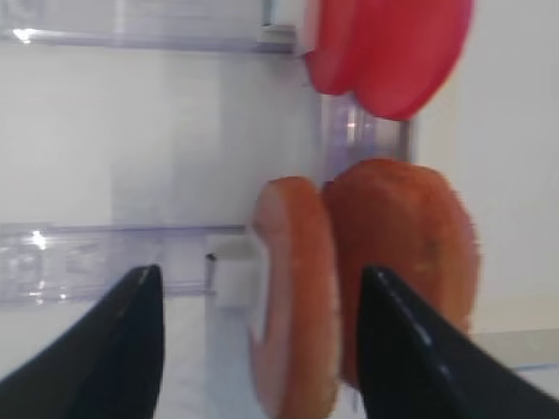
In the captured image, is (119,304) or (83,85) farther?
(83,85)

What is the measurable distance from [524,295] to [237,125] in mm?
181

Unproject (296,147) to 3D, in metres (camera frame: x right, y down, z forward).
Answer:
(0.008, -0.030, 0.281)

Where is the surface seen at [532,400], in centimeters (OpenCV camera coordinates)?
(3.1, 2.3, 7.6)

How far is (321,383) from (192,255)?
0.338 feet

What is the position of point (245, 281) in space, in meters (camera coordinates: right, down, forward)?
(-0.014, 0.029, 0.241)

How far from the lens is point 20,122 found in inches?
9.88

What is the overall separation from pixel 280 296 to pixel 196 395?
0.112m

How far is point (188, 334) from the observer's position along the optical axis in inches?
11.28

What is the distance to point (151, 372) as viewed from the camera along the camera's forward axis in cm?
11.0

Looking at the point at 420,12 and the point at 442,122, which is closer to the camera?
the point at 420,12

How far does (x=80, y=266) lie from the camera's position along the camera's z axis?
268 mm

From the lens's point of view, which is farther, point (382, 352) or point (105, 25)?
point (105, 25)

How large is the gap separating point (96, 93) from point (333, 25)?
0.111 m

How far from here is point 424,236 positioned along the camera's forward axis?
20.9 centimetres

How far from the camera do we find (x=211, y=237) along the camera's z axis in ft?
0.909

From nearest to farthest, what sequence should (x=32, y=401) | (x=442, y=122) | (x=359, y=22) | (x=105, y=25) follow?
(x=32, y=401) → (x=359, y=22) → (x=105, y=25) → (x=442, y=122)

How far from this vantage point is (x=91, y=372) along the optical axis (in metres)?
0.079

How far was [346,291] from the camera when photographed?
24.7 cm

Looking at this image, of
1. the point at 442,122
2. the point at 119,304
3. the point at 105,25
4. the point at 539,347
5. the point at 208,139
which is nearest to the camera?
the point at 119,304

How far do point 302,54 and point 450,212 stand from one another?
0.090 meters

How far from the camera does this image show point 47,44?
0.247 meters
